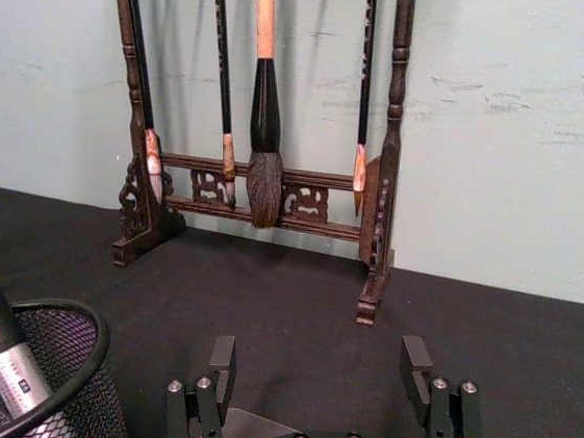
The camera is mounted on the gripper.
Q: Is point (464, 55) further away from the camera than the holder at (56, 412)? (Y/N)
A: Y
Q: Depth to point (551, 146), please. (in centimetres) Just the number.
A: 31.8
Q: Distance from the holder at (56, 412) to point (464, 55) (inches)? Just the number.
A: 13.6
